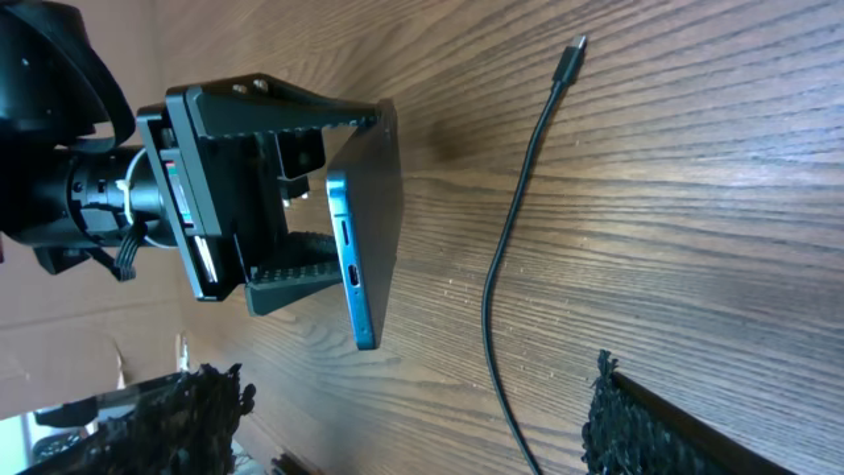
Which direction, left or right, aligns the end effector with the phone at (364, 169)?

Left.

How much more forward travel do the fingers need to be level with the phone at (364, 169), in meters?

Around 0.09 m.

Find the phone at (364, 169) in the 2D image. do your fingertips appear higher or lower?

Lower.

